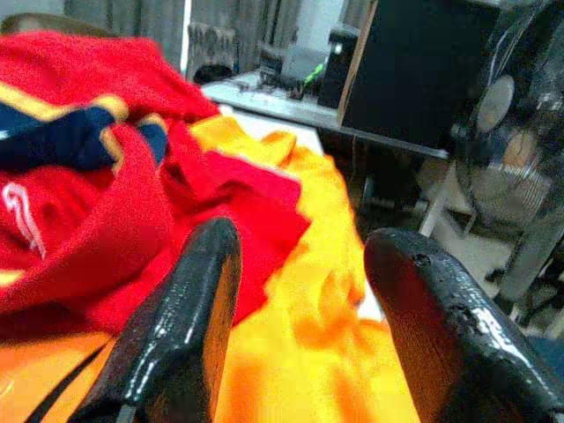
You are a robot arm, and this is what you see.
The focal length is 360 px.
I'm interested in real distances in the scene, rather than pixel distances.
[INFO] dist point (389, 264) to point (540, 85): 750 millimeters
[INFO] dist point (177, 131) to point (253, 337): 299 millimeters
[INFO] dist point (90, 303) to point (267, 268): 108 millimeters
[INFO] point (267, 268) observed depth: 242 millimeters
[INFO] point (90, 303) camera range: 174 millimeters
